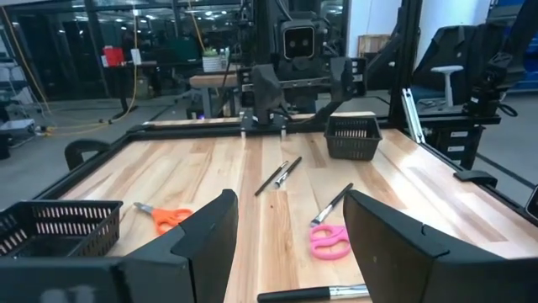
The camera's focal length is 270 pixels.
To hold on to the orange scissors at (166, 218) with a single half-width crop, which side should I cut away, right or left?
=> right
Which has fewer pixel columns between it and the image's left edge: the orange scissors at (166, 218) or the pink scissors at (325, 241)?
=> the orange scissors
